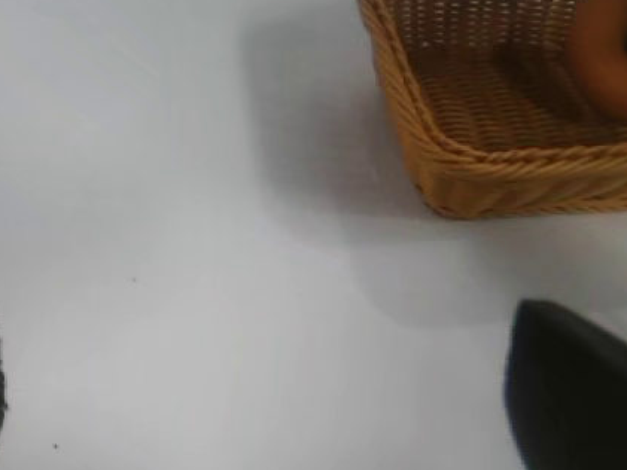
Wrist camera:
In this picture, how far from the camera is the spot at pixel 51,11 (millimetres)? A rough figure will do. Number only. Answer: 541
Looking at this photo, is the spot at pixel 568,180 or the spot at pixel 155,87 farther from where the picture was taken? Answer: spot at pixel 155,87
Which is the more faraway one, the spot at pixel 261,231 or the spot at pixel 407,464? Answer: spot at pixel 261,231
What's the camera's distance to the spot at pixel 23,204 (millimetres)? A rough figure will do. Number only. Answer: 441
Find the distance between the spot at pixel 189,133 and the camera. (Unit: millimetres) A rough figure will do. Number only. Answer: 489
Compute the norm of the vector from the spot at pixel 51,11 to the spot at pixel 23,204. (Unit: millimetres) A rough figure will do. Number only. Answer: 177
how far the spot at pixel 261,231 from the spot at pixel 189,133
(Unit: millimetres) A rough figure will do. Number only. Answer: 88
